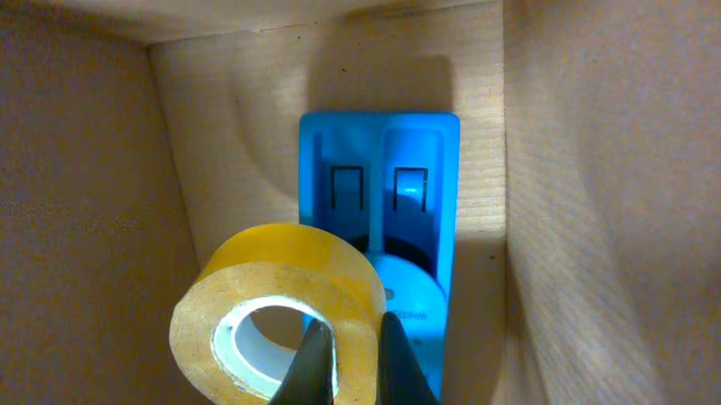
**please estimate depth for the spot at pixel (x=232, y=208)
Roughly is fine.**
0.15 m

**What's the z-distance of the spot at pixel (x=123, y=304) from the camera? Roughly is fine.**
0.12 m

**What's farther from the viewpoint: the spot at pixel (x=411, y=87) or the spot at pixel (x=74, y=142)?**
the spot at pixel (x=411, y=87)

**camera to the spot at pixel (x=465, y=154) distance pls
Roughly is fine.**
0.14 m

